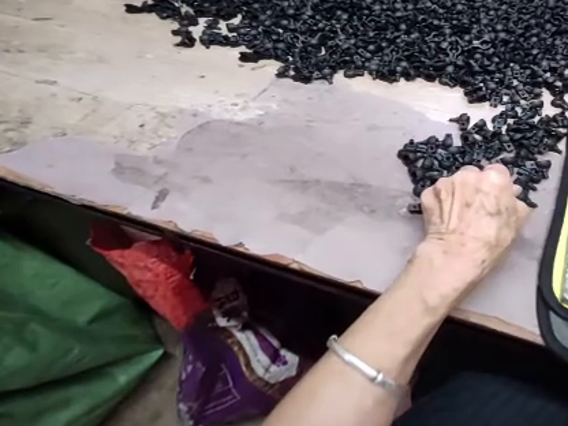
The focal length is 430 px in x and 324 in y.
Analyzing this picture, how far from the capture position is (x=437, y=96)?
1.473 feet

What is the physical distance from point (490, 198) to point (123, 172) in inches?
13.83

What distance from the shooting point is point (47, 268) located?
3.102ft

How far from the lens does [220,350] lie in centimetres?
90.0

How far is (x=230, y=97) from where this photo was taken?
0.52 m

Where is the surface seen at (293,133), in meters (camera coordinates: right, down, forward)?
(0.006, -0.107, 0.463)

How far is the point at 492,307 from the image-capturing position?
0.32m

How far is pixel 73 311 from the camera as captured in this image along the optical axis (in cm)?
92.5

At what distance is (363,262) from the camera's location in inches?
14.53

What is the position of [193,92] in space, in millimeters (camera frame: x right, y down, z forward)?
(-107, -185, 534)

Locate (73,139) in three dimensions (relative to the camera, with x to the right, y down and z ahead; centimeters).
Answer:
(-20.9, -10.7, 52.6)

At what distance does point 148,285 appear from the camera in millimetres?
630

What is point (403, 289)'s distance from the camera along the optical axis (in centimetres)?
29.6
